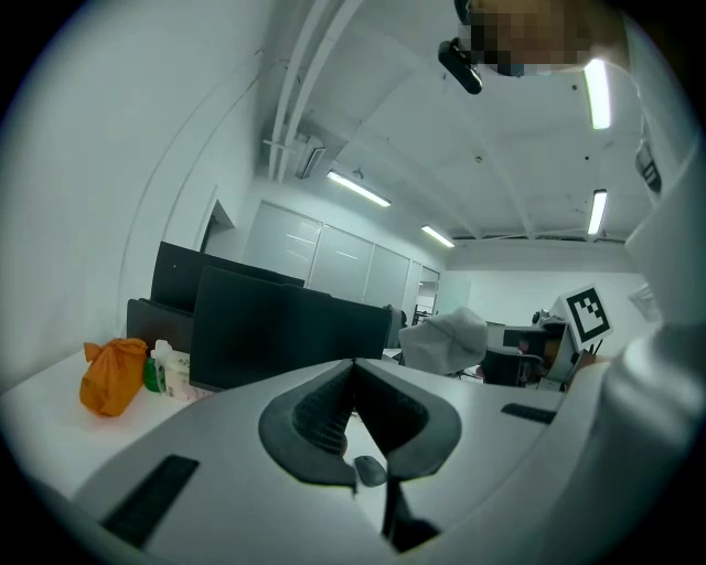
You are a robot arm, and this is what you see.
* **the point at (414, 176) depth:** 104in.
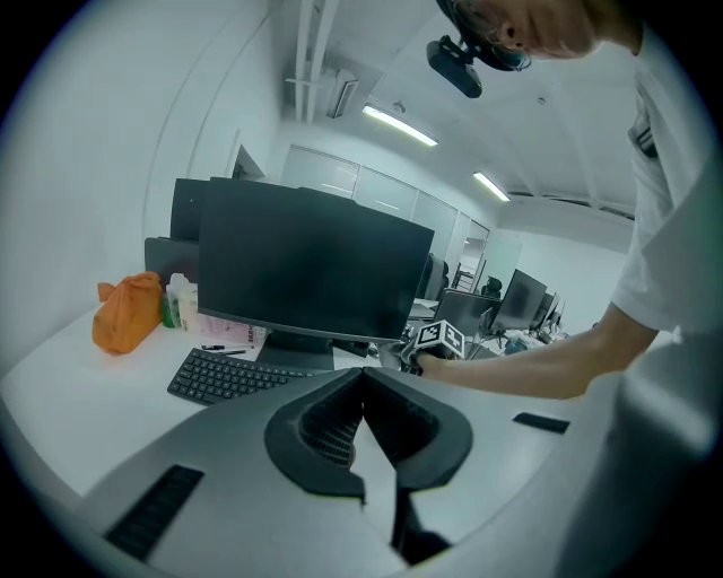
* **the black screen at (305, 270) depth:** 14in.
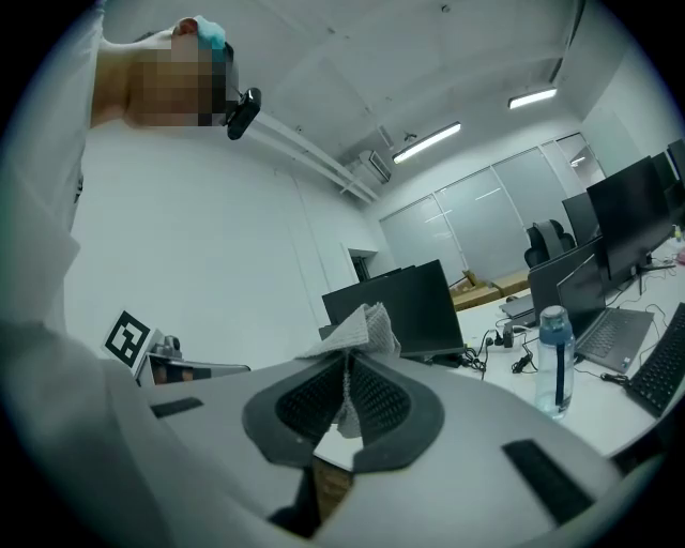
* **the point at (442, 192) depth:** 101in.
